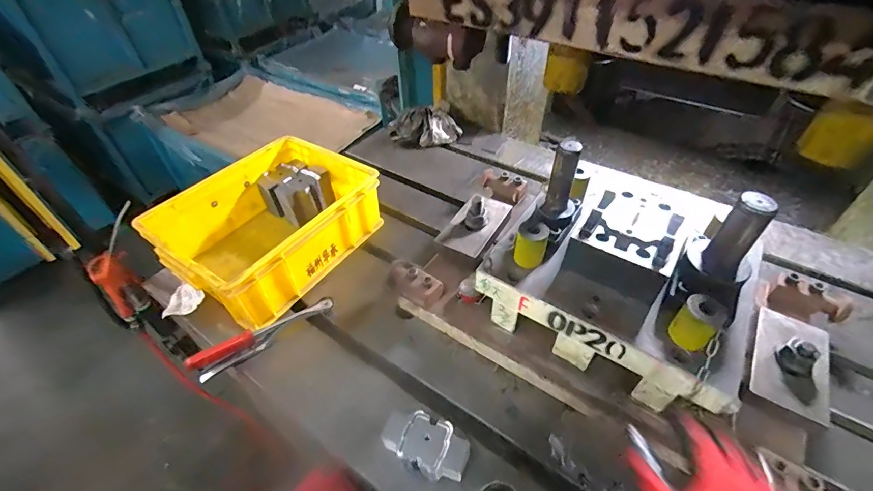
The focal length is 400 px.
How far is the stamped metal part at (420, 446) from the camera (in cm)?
48.9
